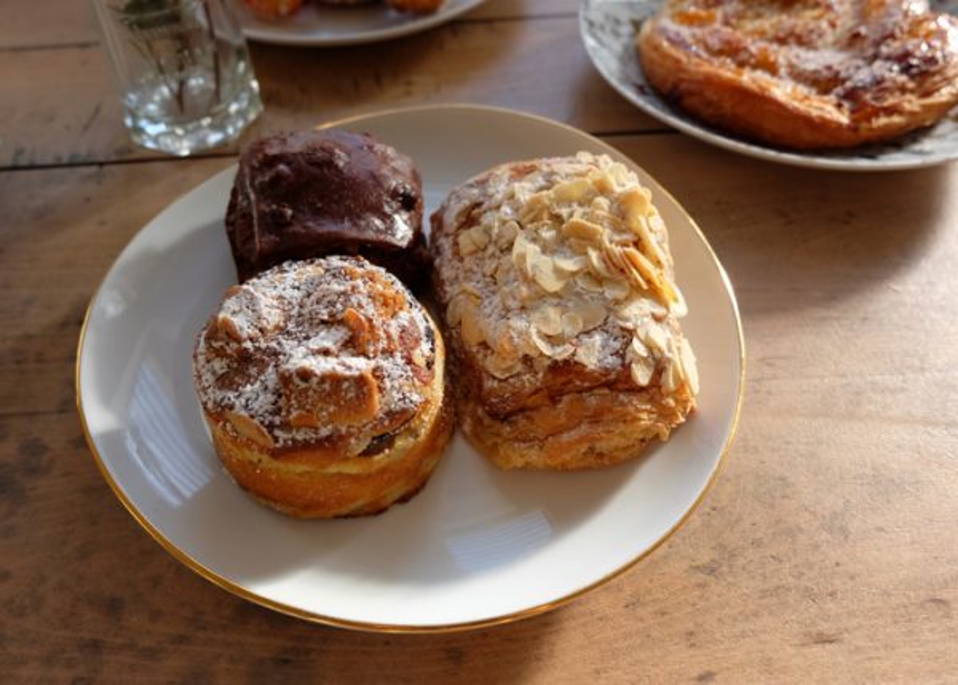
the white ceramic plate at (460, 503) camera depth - 0.488 metres
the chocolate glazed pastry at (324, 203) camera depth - 0.518 metres
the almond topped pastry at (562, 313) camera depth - 0.483 metres
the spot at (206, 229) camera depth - 0.563 metres
